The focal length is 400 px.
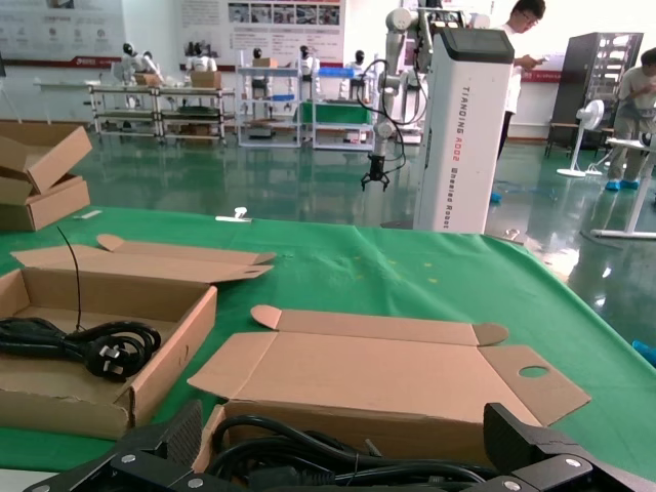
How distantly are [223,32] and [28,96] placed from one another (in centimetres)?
299.1

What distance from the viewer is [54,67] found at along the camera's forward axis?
559.1 cm

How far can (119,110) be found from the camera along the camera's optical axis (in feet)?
17.663

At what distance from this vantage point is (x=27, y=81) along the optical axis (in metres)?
5.640

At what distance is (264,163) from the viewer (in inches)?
171.28

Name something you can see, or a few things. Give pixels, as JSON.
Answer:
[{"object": "cables", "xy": [309, 451]}]

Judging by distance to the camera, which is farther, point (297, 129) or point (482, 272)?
point (297, 129)

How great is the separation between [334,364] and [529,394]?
7.04 inches

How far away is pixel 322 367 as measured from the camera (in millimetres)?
385

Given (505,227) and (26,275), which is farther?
(505,227)

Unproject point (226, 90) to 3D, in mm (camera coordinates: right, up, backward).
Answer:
(-1291, 1950, -4966)

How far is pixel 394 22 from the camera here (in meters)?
1.689

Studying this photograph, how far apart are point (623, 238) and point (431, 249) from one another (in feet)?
9.150

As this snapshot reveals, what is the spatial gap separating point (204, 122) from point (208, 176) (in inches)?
63.80

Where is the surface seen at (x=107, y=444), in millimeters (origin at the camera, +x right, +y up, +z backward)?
(-176, -155, -314)

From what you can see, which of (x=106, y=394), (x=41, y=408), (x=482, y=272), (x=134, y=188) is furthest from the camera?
(x=134, y=188)

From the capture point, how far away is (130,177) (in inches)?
146.16

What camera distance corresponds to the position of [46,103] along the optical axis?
5689 millimetres
